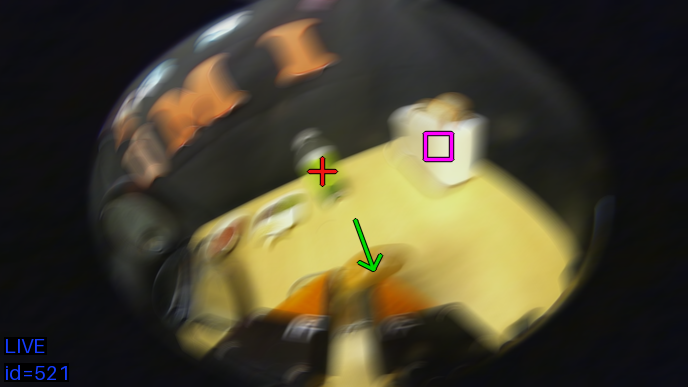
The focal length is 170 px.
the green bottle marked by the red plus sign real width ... 6.3 centimetres
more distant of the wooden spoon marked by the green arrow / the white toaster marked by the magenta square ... The white toaster
